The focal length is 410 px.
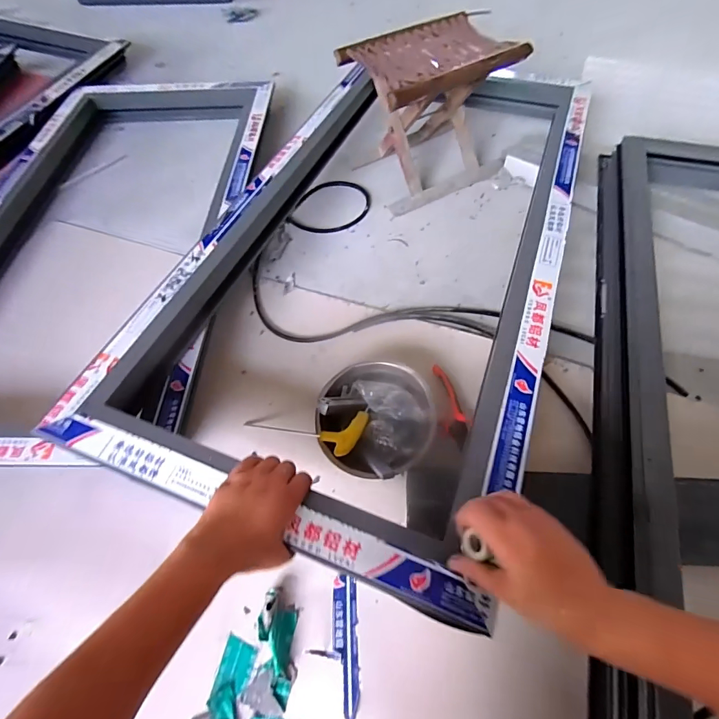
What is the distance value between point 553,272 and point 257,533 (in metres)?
0.561

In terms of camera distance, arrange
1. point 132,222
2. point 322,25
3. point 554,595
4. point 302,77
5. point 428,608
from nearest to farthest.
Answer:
1. point 554,595
2. point 428,608
3. point 132,222
4. point 302,77
5. point 322,25

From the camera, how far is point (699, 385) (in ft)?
2.297

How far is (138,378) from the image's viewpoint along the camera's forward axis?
58.0 centimetres

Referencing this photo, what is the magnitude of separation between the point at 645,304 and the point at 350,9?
5.606 feet

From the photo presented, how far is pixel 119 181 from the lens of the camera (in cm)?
103.7

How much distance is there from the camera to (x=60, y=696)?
26.1 centimetres

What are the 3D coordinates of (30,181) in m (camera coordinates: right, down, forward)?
(-0.770, -0.417, 0.956)

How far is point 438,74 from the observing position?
0.752 metres

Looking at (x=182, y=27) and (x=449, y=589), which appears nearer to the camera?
(x=449, y=589)

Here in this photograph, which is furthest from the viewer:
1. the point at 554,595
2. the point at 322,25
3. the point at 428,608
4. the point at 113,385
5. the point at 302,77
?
the point at 322,25

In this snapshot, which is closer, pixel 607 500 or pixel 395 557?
pixel 395 557

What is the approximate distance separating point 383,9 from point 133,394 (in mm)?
1867

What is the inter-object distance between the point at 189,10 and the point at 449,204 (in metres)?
1.559

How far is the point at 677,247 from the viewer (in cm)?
86.1

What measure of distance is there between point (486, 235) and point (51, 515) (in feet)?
3.079

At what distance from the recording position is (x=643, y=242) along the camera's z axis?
682 millimetres

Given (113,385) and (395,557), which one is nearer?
(395,557)

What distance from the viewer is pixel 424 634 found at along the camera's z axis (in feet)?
1.730

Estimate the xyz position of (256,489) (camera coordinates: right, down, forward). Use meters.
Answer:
(-0.106, 0.134, 0.416)

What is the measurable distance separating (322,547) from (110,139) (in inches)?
49.55

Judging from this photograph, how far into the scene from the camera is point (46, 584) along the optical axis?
559 millimetres

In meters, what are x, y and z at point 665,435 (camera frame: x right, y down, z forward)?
(0.380, 0.095, 0.502)
